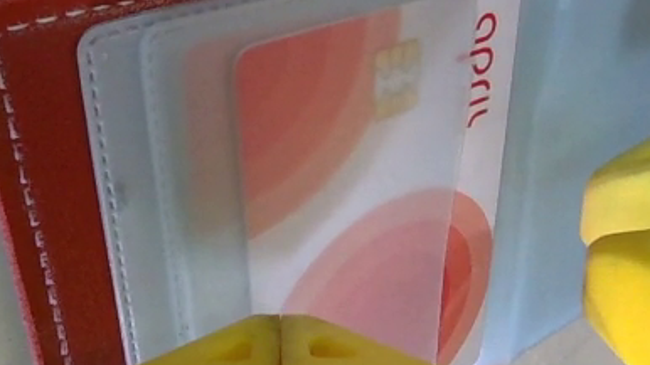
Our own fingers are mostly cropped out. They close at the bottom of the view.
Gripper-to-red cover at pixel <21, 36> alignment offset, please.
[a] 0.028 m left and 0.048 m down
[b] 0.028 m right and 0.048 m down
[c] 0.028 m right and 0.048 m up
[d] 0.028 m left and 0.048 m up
[d] 0.028 m left and 0.048 m up

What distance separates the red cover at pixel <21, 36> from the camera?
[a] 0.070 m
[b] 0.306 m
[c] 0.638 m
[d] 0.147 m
[a] 0.070 m

